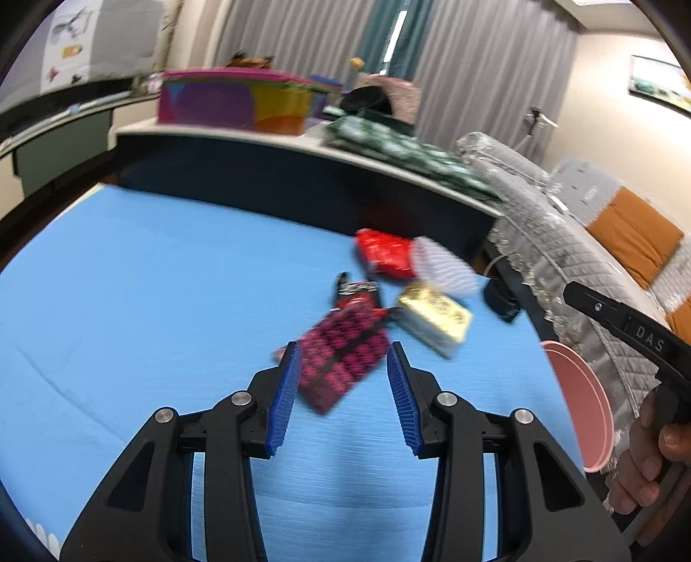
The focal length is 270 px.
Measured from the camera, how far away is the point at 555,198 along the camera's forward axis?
1012 millimetres

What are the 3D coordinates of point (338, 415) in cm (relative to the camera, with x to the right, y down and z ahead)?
(-0.5, 8.9, 16.3)

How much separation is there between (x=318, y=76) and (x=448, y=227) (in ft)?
2.216

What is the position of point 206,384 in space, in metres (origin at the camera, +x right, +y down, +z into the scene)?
(-0.093, 0.068, 0.151)

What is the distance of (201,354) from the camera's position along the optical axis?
16.6cm

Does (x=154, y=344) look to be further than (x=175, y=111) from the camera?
No

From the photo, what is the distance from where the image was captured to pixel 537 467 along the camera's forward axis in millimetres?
42

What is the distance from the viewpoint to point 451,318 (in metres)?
0.231

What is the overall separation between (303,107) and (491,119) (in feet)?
7.094

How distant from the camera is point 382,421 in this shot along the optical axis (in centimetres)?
16.7

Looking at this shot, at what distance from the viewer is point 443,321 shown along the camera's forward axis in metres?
0.226

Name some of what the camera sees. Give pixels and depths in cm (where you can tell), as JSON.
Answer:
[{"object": "white foam net", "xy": [445, 268]}, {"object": "yellow packet", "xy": [434, 318], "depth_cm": 22.6}, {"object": "pink-and-black patterned wrapper", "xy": [341, 359], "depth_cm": 18.2}, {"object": "red wrapper", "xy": [382, 253], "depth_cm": 28.4}, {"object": "small black-and-red wrapper", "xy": [356, 292]}, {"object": "blue mat", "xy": [151, 303], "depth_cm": 18.0}]

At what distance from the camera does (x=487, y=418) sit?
70 millimetres

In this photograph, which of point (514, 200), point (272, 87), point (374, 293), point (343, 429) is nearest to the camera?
point (343, 429)

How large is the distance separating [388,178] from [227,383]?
0.874ft

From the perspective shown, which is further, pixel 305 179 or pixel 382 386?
pixel 305 179

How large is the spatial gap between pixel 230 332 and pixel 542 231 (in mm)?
1014

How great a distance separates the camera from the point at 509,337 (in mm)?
277
